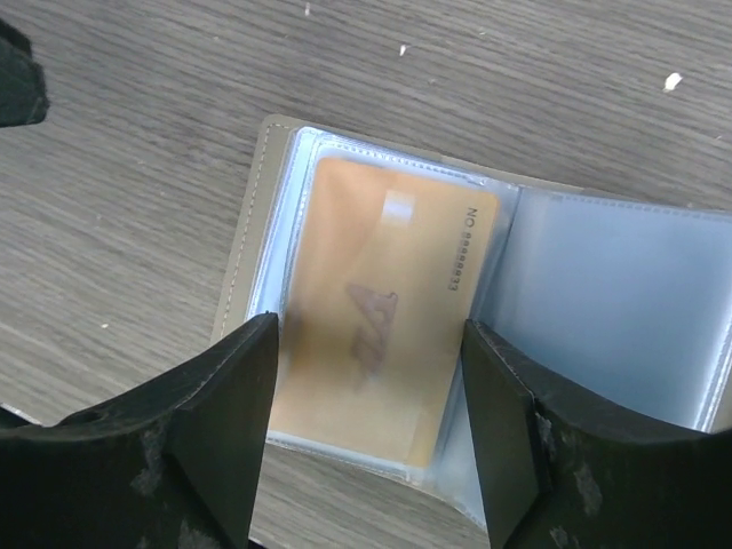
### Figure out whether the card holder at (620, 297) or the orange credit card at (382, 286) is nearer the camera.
the card holder

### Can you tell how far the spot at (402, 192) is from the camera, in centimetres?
14.4 centimetres

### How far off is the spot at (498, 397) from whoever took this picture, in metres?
0.101 metres

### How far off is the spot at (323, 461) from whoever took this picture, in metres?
0.166 metres

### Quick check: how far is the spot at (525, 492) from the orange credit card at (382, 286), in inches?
3.0 inches

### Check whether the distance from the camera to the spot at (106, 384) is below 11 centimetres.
no

